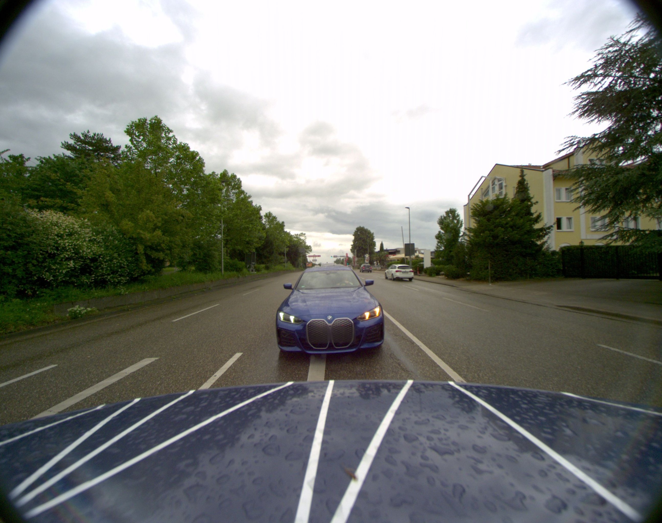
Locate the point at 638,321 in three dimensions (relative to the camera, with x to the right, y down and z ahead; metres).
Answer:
(8.16, 1.53, 6.19)

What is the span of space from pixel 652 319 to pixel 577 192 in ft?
18.0

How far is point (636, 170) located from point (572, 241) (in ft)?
73.5

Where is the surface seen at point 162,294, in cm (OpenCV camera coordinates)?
(-883, 160, 1206)

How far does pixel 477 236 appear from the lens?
16.1 meters

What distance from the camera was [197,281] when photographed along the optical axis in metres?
15.3

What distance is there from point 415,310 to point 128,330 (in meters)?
8.80

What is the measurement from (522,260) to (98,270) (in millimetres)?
22601

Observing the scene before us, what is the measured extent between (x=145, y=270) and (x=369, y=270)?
113ft

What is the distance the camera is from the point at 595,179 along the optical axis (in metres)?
9.22

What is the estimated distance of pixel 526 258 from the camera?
51.8ft

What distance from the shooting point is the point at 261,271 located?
3129 centimetres

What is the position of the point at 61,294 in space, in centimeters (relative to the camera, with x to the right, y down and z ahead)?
(-932, 103, 801)

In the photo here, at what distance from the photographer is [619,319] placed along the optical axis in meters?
6.52

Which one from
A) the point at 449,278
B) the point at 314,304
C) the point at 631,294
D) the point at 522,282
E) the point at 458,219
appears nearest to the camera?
the point at 314,304

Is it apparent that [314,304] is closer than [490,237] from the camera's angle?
Yes

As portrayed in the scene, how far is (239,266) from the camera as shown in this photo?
905 inches

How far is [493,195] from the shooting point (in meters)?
32.2

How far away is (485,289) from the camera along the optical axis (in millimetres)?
13802

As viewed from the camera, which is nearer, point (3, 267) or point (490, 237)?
point (3, 267)

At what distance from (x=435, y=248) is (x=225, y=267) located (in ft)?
124

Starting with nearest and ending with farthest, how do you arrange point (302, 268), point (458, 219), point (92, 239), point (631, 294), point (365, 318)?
point (365, 318), point (92, 239), point (631, 294), point (458, 219), point (302, 268)
